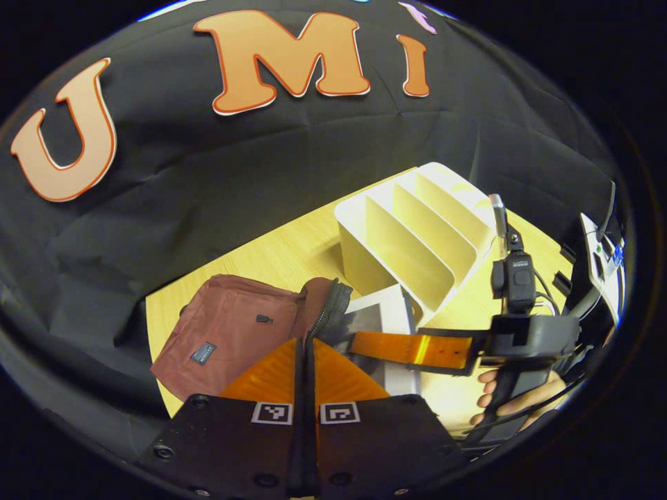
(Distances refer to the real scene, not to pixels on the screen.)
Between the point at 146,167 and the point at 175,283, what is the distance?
37.6 cm

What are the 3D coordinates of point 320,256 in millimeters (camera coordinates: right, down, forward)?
(-32, 19, 560)

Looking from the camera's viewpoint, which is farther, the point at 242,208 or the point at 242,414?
the point at 242,208

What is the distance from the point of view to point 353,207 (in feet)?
1.405

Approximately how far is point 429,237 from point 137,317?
790mm

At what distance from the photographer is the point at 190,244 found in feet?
1.514

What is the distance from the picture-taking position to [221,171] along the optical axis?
389mm

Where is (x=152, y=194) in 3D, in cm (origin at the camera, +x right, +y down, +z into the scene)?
(-34.7, -13.0, 31.4)

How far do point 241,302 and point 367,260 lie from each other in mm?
243

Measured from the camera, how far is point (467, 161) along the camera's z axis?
101.8cm

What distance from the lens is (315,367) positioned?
103mm

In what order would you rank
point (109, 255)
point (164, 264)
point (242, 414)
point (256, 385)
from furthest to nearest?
point (164, 264) → point (109, 255) → point (256, 385) → point (242, 414)

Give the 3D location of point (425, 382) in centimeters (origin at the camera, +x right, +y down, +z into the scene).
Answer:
(19.2, 28.2, 32.8)

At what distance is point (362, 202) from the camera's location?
0.437 meters

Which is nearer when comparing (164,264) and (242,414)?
(242,414)

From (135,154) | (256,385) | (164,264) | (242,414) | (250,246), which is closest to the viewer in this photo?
(242,414)

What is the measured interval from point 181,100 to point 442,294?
1.988 ft

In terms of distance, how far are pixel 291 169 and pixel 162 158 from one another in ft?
0.985

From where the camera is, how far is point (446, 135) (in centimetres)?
77.4

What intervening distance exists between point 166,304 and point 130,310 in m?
0.128

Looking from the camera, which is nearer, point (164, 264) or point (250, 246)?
point (164, 264)

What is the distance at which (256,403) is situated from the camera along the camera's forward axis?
0.061 m

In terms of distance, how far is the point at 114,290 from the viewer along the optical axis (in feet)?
1.173
